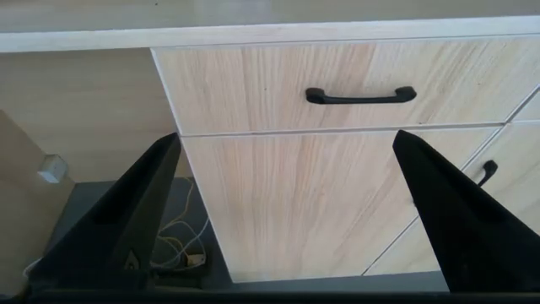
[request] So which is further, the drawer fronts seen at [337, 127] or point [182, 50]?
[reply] The drawer fronts seen at [337, 127]
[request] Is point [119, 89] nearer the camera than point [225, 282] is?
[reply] Yes
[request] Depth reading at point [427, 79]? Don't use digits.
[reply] Thirty-three centimetres
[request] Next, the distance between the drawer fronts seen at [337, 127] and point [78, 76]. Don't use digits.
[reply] Eighty-one centimetres
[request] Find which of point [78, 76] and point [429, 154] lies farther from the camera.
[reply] Point [78, 76]
